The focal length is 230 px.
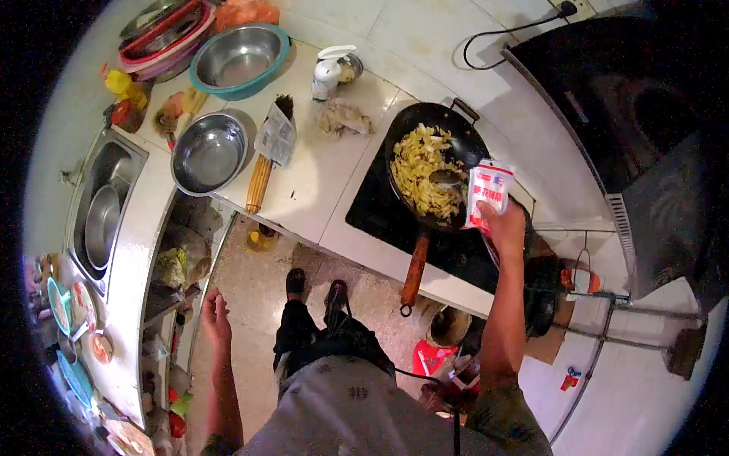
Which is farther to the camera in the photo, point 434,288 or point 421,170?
point 434,288

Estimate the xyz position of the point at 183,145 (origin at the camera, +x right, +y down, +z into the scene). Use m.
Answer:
(-0.547, -0.254, 0.441)

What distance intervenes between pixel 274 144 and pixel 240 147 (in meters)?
0.120

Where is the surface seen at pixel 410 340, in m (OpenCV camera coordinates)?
(0.229, 0.765, 1.586)

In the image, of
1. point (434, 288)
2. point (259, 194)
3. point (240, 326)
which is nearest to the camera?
point (259, 194)

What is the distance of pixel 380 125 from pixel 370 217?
287 mm

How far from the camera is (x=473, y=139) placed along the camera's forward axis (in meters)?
0.622

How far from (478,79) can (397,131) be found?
0.303m

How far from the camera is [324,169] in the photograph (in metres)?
0.616

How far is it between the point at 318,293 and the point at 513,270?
1.226m

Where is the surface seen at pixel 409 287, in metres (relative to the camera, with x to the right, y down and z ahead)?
(0.061, 0.105, 0.469)

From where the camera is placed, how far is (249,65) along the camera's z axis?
0.516 metres

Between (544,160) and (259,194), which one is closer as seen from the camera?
(259,194)

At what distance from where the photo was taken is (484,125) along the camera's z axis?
690 mm

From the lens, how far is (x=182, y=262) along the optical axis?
741 mm

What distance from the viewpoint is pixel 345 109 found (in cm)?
61.1

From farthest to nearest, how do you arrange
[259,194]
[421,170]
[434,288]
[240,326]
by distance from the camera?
[240,326] → [434,288] → [421,170] → [259,194]

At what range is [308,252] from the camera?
1338 millimetres

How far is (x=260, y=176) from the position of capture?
20.37 inches

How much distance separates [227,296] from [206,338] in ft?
3.282

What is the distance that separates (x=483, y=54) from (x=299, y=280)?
139.7 centimetres

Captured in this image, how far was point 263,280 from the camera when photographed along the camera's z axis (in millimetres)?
1223

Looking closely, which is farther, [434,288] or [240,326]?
[240,326]
